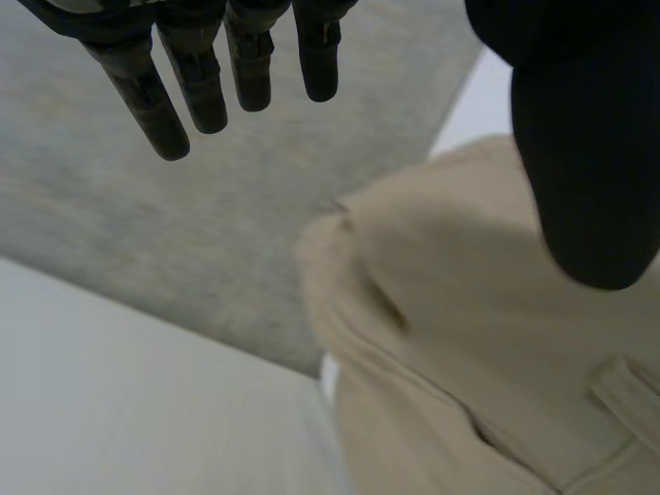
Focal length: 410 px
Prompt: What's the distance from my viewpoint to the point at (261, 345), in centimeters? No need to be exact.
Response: Approximately 54 centimeters.

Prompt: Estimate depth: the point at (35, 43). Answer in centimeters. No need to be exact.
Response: Estimated at 41 centimeters.

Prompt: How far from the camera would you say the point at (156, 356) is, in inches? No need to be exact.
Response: Estimated at 16 inches.

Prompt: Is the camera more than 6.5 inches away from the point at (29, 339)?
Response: yes

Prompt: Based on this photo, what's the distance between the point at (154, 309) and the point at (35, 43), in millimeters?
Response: Just about 310 millimeters.

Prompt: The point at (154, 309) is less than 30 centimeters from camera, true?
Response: no

